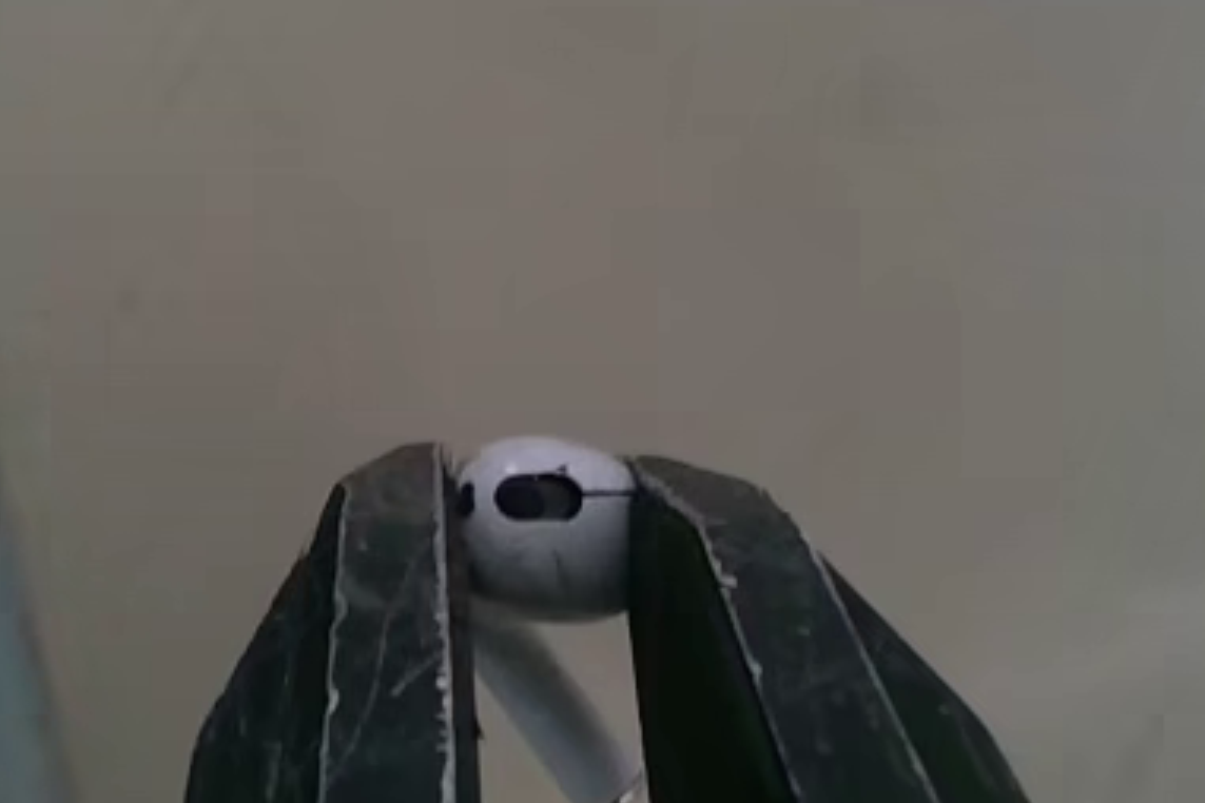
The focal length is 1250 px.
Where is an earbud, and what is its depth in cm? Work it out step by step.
Position in the image: (542, 504)
Endpoints: (535, 618), (550, 442)
Size in the image = sqrt((550 - 535)^2 + (618 - 442)^2) = 177 px
Physical size: about 1.4 cm
Distance = focal length * physical size / size in the image = 1250 * 1.4 / 177 = 9.9 cm
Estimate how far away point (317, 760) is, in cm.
6.2
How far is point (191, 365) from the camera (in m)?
0.135
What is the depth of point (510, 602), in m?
0.094
